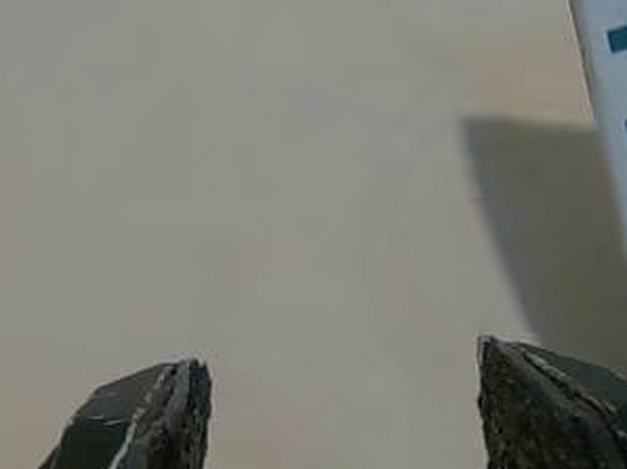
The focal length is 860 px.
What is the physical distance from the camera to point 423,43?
36.0 cm

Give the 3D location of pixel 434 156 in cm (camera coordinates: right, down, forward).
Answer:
(4.2, -2.6, 30.4)

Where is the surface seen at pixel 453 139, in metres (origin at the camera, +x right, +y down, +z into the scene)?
(0.050, -0.033, 0.312)

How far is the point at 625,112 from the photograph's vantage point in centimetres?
23.6

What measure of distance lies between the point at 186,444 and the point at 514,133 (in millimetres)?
252

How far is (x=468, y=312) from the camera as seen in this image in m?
0.252

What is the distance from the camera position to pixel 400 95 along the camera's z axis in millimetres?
329

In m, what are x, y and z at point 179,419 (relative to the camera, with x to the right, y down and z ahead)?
(-0.014, 0.019, 0.088)

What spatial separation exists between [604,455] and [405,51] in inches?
11.67

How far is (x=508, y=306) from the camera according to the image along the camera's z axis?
0.837 feet

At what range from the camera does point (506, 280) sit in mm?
263

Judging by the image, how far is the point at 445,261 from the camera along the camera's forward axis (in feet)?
0.873

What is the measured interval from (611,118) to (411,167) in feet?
0.251

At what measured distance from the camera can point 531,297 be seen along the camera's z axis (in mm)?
259

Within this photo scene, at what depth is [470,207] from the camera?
0.287 meters
